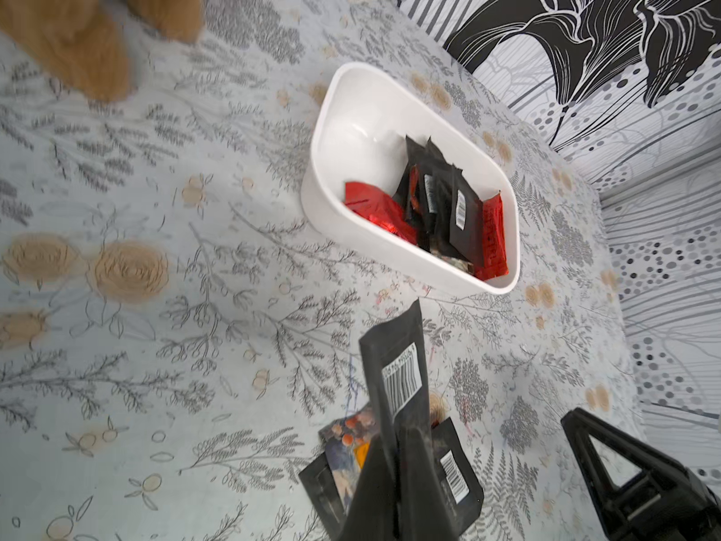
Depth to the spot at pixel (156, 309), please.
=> 215mm.
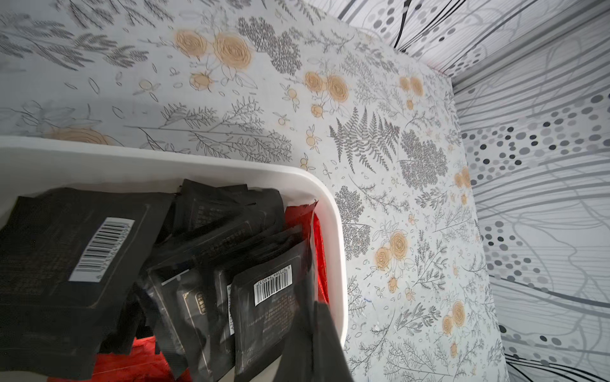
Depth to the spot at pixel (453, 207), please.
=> 426mm.
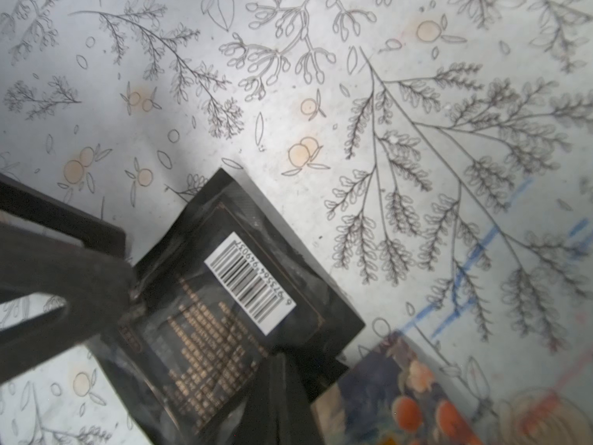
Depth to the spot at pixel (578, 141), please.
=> 99mm.
